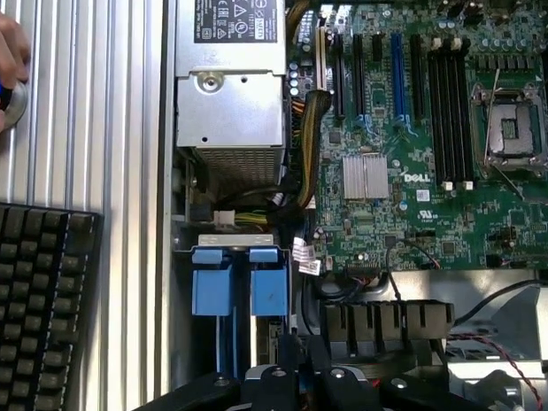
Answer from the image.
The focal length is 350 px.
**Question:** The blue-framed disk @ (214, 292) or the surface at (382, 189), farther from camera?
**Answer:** the surface at (382, 189)

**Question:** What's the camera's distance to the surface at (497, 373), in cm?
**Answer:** 21.1 centimeters

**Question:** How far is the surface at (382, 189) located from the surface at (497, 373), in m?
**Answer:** 0.176 meters

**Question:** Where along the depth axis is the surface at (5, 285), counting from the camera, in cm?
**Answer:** 31.6 centimeters

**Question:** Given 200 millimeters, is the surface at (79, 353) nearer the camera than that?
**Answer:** no

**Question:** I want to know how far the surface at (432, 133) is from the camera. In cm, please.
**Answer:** 35.4 centimeters

